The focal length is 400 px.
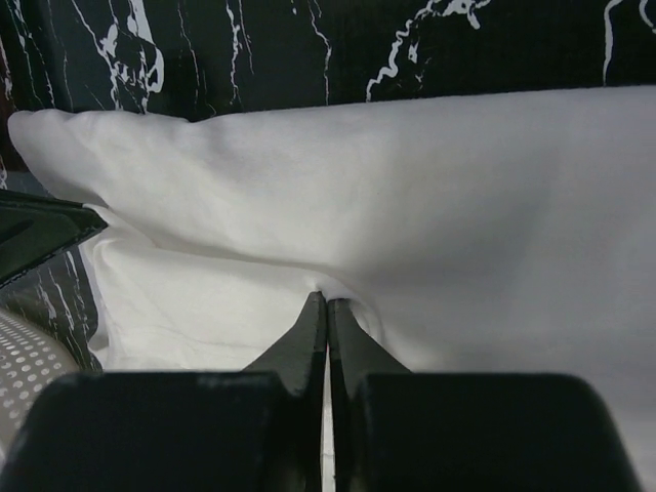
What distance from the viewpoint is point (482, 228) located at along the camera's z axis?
4.29 inches

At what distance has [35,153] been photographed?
0.249 metres

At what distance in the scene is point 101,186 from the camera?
0.770 ft

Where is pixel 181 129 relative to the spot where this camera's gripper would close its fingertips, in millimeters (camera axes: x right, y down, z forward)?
(-59, -68, 12)

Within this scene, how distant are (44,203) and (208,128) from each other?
143mm

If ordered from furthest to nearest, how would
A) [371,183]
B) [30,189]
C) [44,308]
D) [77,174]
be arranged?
1. [44,308]
2. [30,189]
3. [77,174]
4. [371,183]

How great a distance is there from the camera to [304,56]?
133 millimetres

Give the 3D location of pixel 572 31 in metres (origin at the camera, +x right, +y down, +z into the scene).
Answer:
(0.054, -0.049, 0.089)

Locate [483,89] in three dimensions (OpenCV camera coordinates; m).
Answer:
(0.040, -0.042, 0.104)

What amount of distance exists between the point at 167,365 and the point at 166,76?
162mm

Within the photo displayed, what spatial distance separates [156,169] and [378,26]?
12.8 centimetres

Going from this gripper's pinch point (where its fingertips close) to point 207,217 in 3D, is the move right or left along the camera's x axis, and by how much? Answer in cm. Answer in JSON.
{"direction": "left", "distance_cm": 5.5}

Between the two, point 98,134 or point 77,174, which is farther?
point 77,174

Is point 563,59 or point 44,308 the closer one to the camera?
point 563,59

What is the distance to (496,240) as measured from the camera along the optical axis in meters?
0.109

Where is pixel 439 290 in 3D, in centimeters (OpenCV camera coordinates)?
(3.3, 1.3, 12.5)

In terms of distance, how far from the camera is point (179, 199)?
7.55 inches

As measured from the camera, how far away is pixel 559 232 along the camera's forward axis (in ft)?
0.326

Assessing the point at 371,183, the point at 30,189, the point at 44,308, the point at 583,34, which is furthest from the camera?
the point at 44,308

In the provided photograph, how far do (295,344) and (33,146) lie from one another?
24.9cm

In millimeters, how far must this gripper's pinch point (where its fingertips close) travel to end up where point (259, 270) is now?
36

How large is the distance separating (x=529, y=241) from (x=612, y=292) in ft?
0.074

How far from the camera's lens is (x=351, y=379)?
7.3 cm

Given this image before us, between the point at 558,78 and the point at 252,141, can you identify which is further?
the point at 252,141

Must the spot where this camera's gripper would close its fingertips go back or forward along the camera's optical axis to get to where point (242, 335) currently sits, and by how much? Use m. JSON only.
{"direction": "forward", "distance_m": 0.038}

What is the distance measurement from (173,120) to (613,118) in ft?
0.506

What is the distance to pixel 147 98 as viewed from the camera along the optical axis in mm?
195
